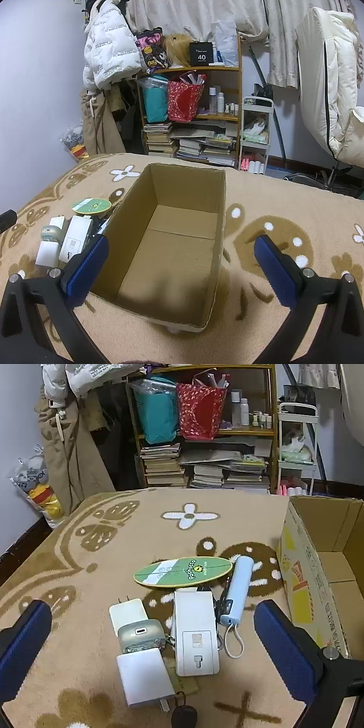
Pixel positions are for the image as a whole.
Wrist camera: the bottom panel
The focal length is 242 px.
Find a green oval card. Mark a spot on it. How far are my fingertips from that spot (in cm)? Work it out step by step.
Where the fingertips would meet: pixel (152, 596), depth ≈ 13.1 cm
Green oval card: pixel (183, 572), depth ≈ 34.1 cm
Forward = object depth - fingertip depth = 34.1 - 13.1 = 21.0 cm
Right of the fingertips ≈ 4.3 cm
Down from the fingertips ≈ 2.2 cm
Distance = √(forward² + right² + down²) = √(21.0² + 4.3² + 2.2²) = 21.5 cm
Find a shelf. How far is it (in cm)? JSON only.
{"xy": [249, 432], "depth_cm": 99.7}
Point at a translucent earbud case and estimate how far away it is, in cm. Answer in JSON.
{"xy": [139, 635], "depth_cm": 24.6}
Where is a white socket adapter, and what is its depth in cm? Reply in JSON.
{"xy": [194, 633], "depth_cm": 26.3}
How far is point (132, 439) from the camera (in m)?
1.213
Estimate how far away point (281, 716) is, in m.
0.178
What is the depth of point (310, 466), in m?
0.932
